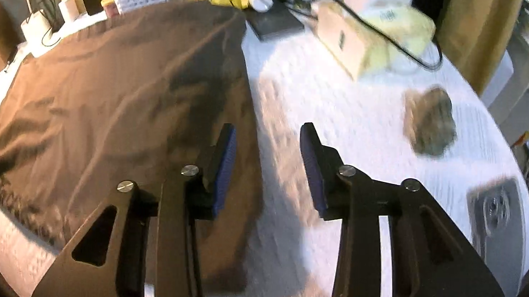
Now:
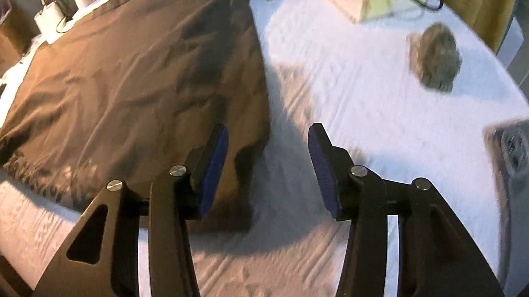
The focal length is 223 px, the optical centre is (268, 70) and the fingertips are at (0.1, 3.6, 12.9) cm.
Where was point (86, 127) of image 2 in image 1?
[73, 169]
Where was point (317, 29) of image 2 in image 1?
[313, 85]
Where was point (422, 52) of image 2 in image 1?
[418, 117]
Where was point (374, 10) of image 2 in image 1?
[373, 67]
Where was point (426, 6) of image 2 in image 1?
[426, 65]
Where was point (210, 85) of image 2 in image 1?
[201, 148]
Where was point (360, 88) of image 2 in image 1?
[353, 155]
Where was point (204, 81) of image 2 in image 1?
[195, 143]
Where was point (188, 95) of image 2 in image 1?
[179, 157]
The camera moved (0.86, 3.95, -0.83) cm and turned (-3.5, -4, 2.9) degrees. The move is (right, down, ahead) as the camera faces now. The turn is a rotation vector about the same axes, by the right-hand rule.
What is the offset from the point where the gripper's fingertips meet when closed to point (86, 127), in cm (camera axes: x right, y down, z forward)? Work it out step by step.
Same point in image 1: (73, 169)
Lens distortion: too large to triangulate
Estimated depth ≈ 16.0 cm
Right of the camera ≈ -18.1 cm
Down from the camera ≈ 5.7 cm
From the fingertips = (right, down, depth) − fingertips = (-18.1, 5.7, 16.0) − (0.1, 3.6, 12.9) = (-18.2, 2.1, 3.1) cm
Would the fingertips close on that exact spot? no
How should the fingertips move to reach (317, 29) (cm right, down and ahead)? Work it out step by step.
Same point in image 1: (313, 85)
Lens distortion: small
With the camera's turn undone = (313, 85) rotated by (3.5, 4, -2.9) degrees = (330, 69)
Shift in y = 69 − 29 = 40 px
Pixels from centre = 69 − 70 = -1 px
Depth = (focal length × move down − pixels from centre × move ahead) / shift = (223 × 3.95 − (-1) × (-0.83)) / 40 = (880.85 − 0.83) / 40 = 880.02 / 40 = 22.0 cm
Right of the camera ≈ 5.0 cm
Down from the camera ≈ -4.1 cm
From the fingertips = (right, down, depth) − fingertips = (5.0, -4.1, 22.0) − (0.1, 3.6, 12.9) = (4.9, -7.7, 9.1) cm
Would the fingertips close on that exact spot? no
